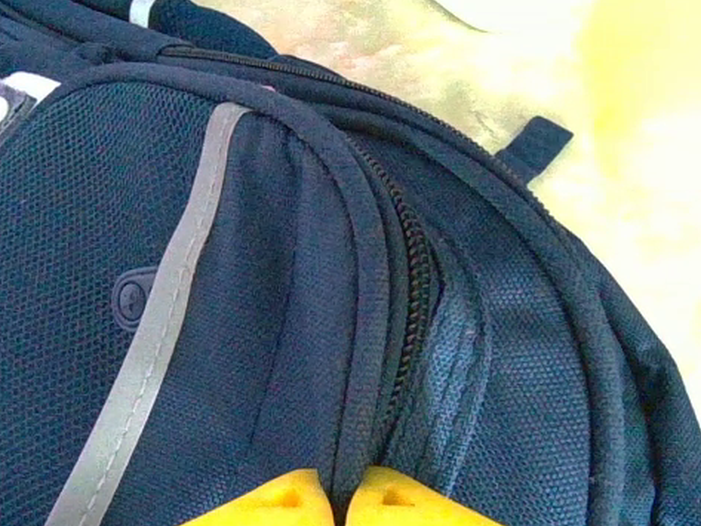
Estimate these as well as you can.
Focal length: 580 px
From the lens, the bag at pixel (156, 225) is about 12.8 centimetres away.
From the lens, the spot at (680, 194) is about 31.7 centimetres away.
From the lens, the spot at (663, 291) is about 28.4 centimetres away.
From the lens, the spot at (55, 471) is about 11.7 centimetres away.
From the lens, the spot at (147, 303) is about 12.0 centimetres away.
